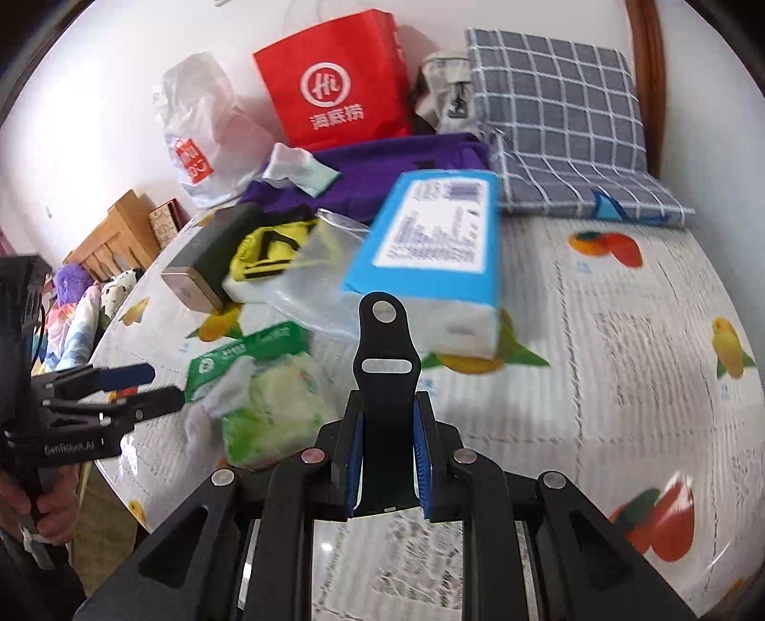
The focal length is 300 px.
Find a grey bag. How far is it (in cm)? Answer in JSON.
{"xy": [444, 104], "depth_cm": 37.0}
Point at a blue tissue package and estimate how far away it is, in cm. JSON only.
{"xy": [431, 246], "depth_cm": 17.1}
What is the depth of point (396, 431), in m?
0.102
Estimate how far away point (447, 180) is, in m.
0.221
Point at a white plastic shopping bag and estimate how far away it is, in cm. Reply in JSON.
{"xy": [216, 147], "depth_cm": 38.6}
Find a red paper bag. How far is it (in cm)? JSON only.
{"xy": [335, 80], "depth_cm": 35.0}
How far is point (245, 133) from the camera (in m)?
0.413
